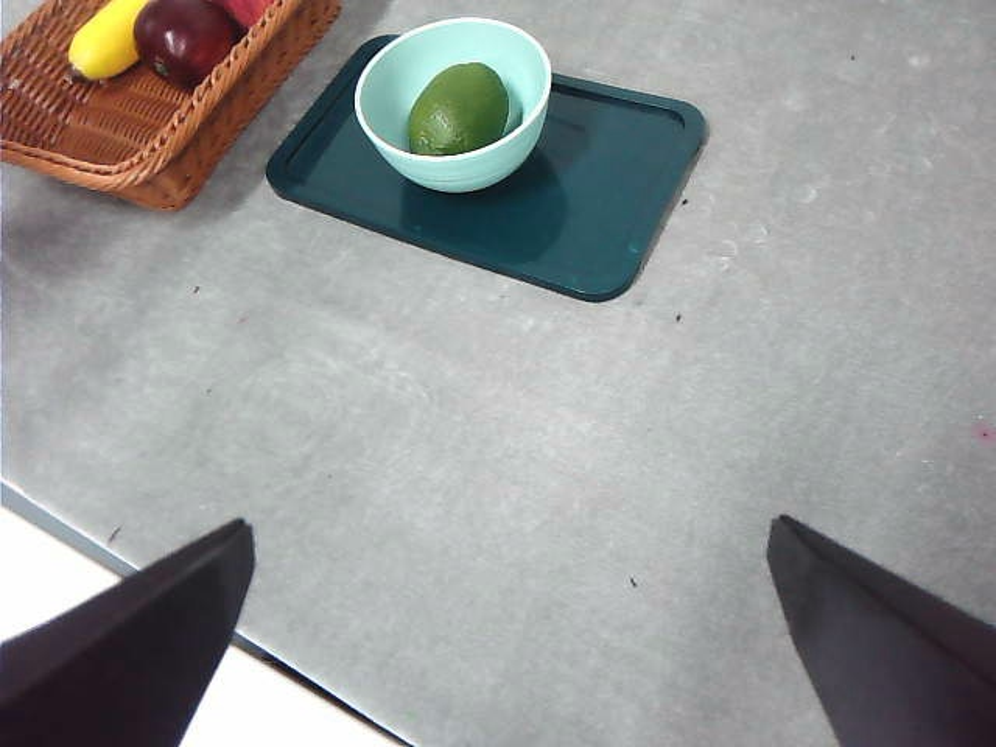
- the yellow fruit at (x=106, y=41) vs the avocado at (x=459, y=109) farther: The yellow fruit.
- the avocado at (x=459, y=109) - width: 5.8 centimeters.
